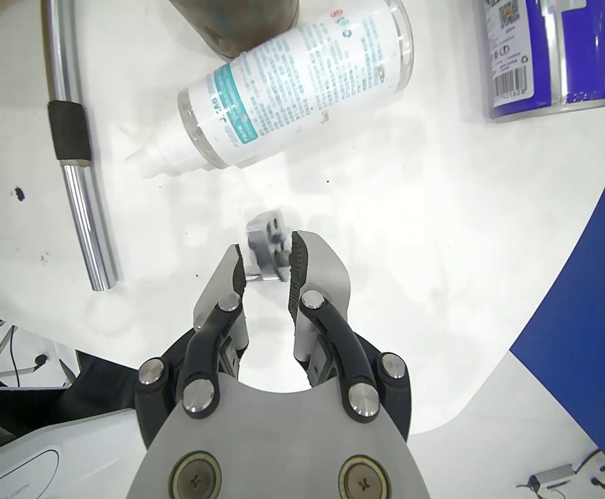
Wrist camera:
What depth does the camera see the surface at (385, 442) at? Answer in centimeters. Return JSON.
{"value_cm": 5.0}
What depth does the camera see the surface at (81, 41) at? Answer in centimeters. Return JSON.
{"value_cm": 12.1}
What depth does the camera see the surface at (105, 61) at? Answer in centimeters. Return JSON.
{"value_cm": 12.3}
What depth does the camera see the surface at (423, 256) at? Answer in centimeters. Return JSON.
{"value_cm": 14.0}
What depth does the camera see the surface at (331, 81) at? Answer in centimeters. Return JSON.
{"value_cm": 8.5}
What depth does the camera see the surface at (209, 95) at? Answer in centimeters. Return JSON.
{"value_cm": 9.1}
